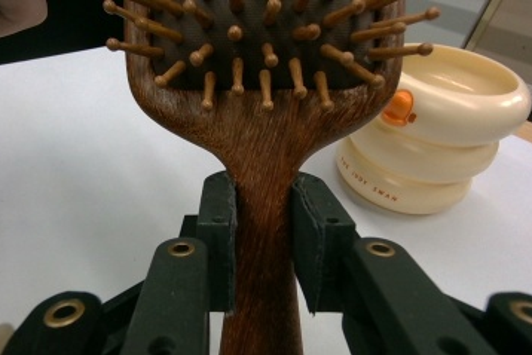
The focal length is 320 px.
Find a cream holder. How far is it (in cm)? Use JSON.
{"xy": [410, 159], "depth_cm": 21.5}
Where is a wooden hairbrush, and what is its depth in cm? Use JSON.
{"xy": [265, 76], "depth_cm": 8.1}
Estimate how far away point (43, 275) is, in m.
0.198
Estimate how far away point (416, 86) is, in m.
0.193
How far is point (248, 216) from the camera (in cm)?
8.6
